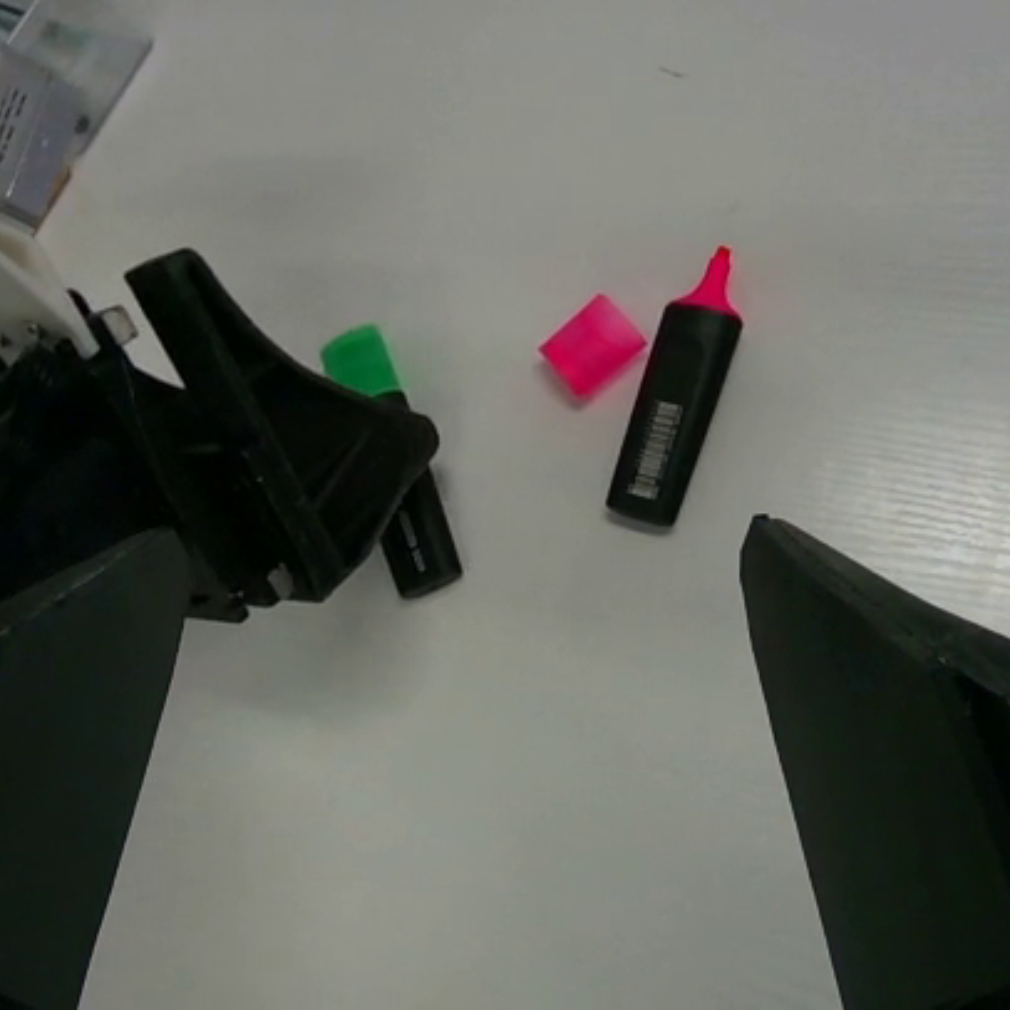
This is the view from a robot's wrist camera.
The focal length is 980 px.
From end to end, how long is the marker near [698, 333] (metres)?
0.098 m

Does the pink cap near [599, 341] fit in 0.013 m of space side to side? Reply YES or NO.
NO

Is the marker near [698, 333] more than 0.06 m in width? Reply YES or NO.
NO

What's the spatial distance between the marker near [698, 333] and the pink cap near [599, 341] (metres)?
0.035 m

